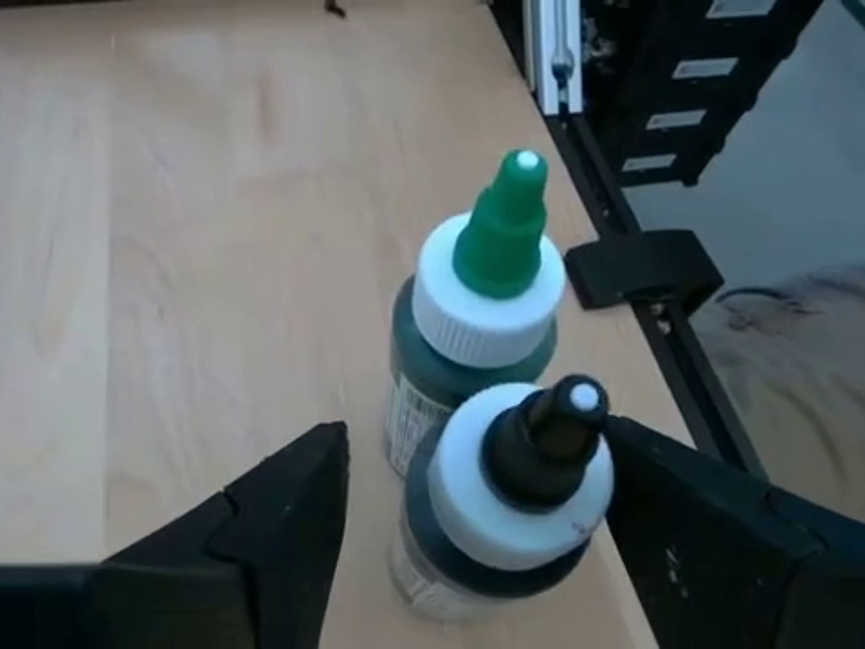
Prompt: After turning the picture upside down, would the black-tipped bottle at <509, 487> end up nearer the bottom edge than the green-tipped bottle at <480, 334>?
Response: no

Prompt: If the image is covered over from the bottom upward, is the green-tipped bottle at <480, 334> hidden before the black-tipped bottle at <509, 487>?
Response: no

